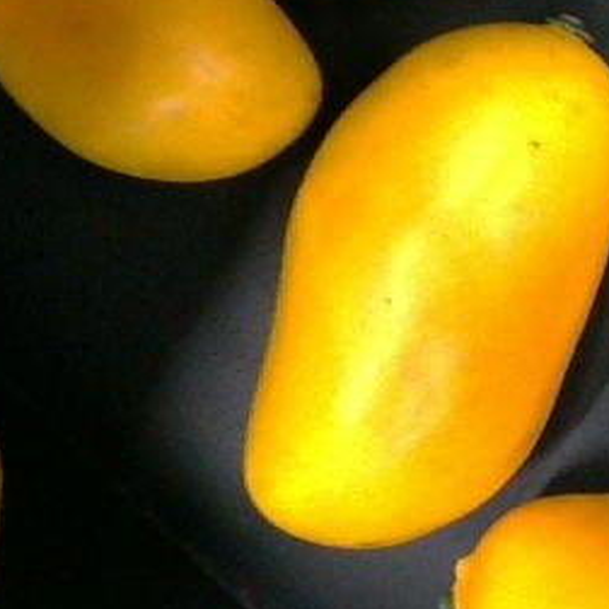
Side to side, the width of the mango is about 0.061 meters.
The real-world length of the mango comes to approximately 0.111 meters.
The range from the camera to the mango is 0.178 meters.
